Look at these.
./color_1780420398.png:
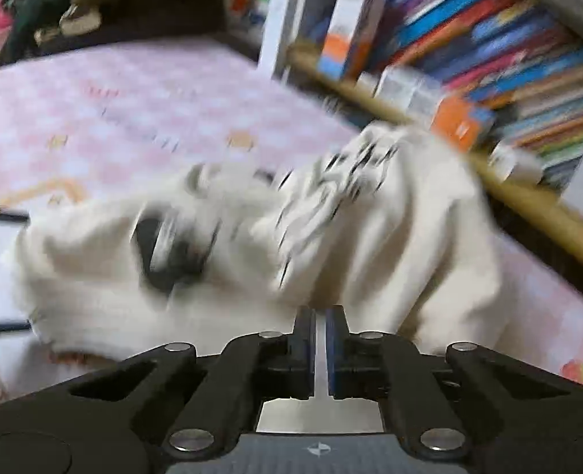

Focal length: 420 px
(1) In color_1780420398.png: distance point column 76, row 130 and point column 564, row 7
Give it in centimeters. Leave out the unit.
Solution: 51.3
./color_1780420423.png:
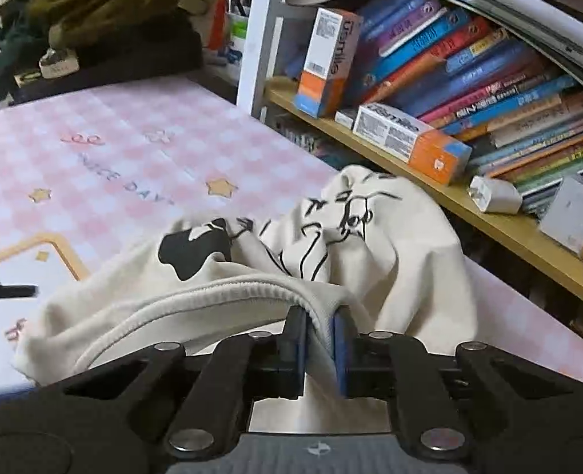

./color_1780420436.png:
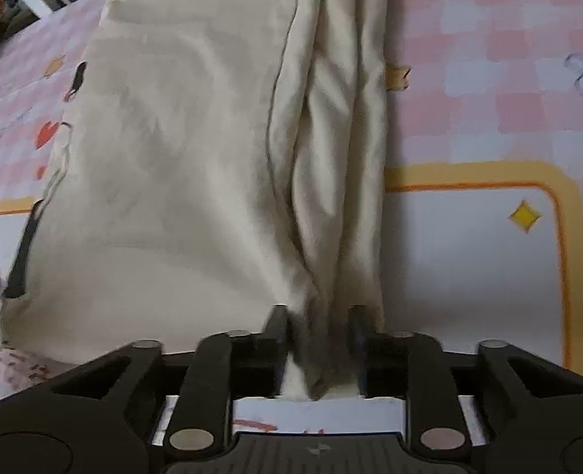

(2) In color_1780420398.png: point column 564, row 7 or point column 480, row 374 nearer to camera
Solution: point column 480, row 374
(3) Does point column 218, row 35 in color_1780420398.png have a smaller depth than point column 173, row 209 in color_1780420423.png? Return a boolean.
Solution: False
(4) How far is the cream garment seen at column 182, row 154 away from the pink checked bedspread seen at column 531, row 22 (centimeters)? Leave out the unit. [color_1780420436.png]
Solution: 22.3
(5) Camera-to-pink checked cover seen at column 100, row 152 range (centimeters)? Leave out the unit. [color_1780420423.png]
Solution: 46.6
